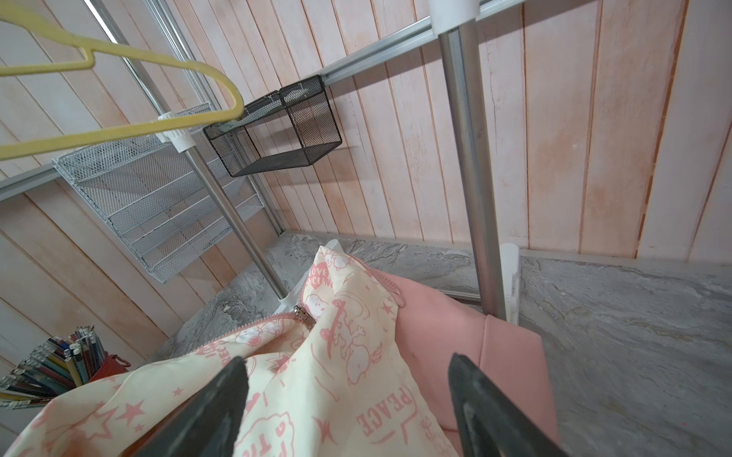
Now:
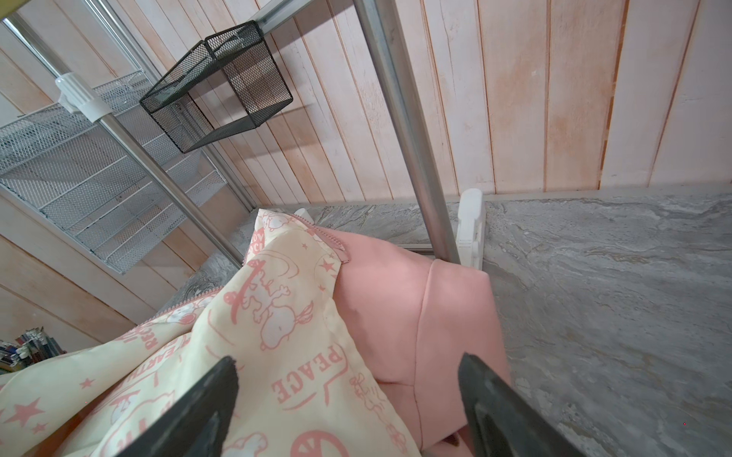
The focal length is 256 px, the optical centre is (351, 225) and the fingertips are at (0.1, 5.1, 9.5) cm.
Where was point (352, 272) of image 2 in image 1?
[408, 316]
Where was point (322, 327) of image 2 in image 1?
[390, 368]
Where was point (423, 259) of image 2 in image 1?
[476, 313]
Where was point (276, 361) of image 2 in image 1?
[358, 396]
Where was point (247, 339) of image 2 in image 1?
[339, 373]
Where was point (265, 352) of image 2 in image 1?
[351, 387]
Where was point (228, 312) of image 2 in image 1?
[325, 348]
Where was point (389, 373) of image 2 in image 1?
[451, 421]
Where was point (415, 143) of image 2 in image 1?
[482, 213]
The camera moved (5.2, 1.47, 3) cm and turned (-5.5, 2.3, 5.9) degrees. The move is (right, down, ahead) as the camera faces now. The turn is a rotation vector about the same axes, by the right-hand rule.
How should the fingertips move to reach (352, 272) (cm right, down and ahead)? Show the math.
Match in image 1: (408, 316)
Lens distortion: small
With the camera's turn undone = (408, 316) rotated by (5.5, -2.3, -5.9) degrees = (403, 283)
Disparity in x = 403 - 352 = 51 px
Pixels from centre = 403 - 351 = 52 px
Depth = (focal length * move right - pixels from centre * move ahead) / disparity = (256 * 5.2 - 52 * 3) / 51 = (1331.2 - 156) / 51 = 1175.2 / 51 = 23.0 cm
Right of the camera: about 0.1 cm
Down from the camera: about 3.9 cm
From the fingertips = (right, down, depth) - fingertips = (0.1, 3.9, 23.0) - (0.1, 5.1, 9.5) = (0.0, -1.2, 13.5) cm
Between the fingers? no
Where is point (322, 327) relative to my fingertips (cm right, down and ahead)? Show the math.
Match in image 1: (390, 368)
Lens distortion: small
With the camera's turn undone = (390, 368) rotated by (5.5, -2.3, -5.9) degrees = (391, 333)
Disparity in x = 391 - 322 = 69 px
Pixels from centre = 391 - 351 = 40 px
Depth = (focal length * move right - pixels from centre * move ahead) / disparity = (256 * 5.2 - 40 * 3) / 69 = (1331.2 - 120) / 69 = 1211.2 / 69 = 17.6 cm
Right of the camera: about -2.0 cm
Down from the camera: about 6.5 cm
From the fingertips = (right, down, depth) - fingertips = (-2.0, 6.5, 17.6) - (0.1, 5.1, 9.5) = (-2.1, 1.4, 8.1) cm
Between the fingers? no
